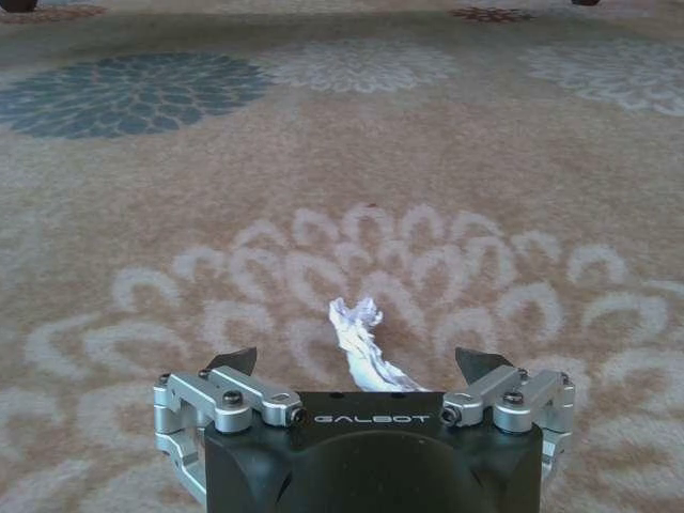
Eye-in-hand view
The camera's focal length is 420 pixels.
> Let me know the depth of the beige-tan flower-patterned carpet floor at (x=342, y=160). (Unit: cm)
40.7
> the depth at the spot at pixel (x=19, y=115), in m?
0.501
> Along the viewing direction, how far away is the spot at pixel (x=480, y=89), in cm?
57.4
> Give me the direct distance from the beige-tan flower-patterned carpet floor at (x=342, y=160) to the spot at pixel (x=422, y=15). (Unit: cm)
80.3
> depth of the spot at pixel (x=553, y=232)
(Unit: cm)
31.6
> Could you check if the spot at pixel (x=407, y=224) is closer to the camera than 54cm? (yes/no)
Yes
